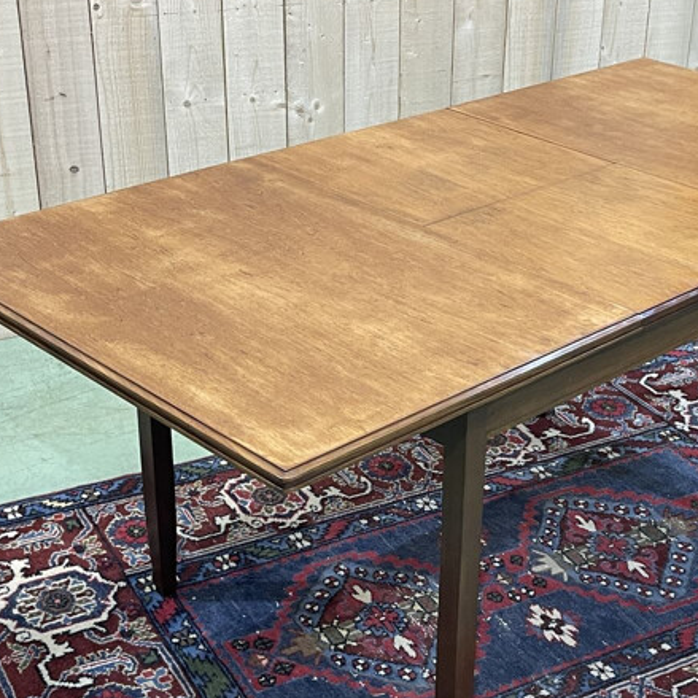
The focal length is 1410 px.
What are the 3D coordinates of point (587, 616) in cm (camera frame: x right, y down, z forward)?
(44, 49, 257)

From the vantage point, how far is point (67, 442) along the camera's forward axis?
125 inches

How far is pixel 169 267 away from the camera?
2094mm

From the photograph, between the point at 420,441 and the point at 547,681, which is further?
the point at 420,441

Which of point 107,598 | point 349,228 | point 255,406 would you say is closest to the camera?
point 255,406

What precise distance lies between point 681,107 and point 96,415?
1.48m

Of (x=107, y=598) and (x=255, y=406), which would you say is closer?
(x=255, y=406)

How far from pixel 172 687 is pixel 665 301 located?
1.08 m

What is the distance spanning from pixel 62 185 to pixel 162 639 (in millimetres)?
1416

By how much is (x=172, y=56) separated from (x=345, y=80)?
0.49 meters

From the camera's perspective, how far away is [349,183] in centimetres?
242

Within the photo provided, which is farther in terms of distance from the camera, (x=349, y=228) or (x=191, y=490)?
(x=191, y=490)

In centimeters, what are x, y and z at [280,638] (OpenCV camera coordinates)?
(-12, 52, 253)

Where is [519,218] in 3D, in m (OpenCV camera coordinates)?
(0.27, -0.21, 2.27)

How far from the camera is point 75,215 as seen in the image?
2269 mm

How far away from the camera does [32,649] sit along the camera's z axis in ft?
8.25

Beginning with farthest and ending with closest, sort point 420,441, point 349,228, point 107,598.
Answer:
point 420,441
point 107,598
point 349,228

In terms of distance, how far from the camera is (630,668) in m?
2.44

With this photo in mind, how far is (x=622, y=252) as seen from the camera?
7.06 ft

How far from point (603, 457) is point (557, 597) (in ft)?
1.75

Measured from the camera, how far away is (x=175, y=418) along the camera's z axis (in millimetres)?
1715

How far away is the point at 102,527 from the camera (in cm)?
285

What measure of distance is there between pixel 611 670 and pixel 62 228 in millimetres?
1193
